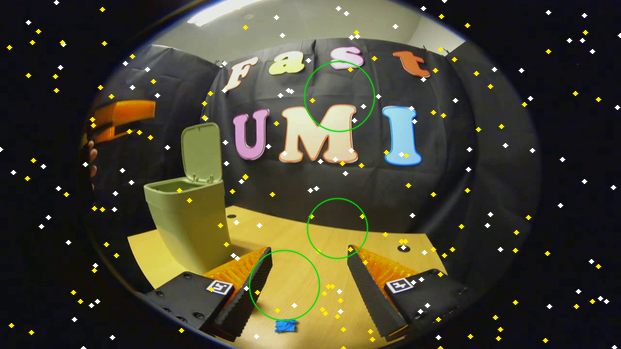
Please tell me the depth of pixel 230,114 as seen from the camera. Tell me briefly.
Depth: 0.891 metres.

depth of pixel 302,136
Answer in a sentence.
It's roughly 0.744 metres from the lens.

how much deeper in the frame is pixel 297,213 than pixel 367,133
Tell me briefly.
0.160 metres farther.

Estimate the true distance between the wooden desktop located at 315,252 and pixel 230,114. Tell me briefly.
Roughly 1.067 metres.

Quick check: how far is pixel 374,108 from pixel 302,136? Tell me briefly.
About 0.395 metres, straight-line.

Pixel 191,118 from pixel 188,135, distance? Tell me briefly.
approx 0.720 metres

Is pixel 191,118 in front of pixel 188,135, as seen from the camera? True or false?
false

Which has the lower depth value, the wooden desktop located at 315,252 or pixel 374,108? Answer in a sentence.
The wooden desktop located at 315,252 is closer to the camera.

